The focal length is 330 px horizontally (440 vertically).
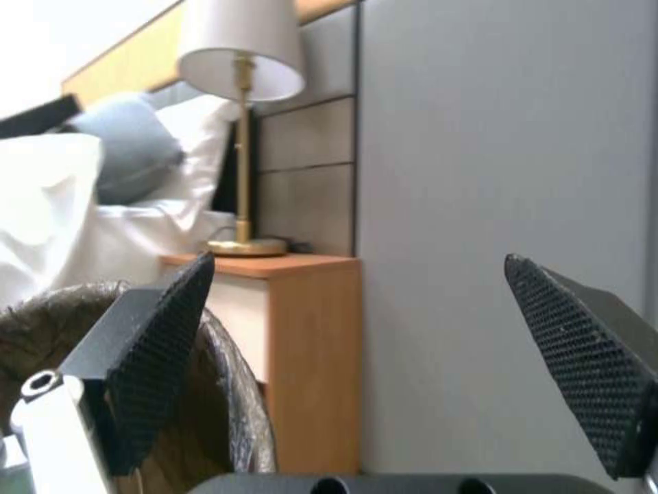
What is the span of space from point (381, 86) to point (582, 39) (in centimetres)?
36.6

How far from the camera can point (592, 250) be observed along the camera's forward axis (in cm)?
54.1

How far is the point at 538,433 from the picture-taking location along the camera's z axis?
0.606 meters

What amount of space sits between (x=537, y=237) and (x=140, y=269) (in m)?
0.813

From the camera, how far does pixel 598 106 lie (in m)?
0.524

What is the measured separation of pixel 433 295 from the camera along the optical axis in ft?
2.327

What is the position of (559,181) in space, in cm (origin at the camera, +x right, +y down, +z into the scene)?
(39.1, -8.3, 56.1)

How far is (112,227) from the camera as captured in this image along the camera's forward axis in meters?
0.712

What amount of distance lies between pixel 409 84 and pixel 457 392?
0.498m

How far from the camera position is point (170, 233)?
791 mm

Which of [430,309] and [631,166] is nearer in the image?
[631,166]

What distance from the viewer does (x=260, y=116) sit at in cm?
100.0

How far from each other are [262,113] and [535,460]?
913mm

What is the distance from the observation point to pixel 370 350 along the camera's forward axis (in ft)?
2.665

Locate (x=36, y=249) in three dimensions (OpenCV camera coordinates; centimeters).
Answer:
(-47.1, 0.3, 53.2)

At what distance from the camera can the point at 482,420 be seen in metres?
0.665

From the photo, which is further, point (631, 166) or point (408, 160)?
point (408, 160)

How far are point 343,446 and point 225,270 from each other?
1.333ft

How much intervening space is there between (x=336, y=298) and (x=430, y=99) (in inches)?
14.43

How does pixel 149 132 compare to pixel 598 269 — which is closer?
pixel 598 269

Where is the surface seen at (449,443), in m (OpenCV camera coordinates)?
(0.258, 0.315, 0.709)
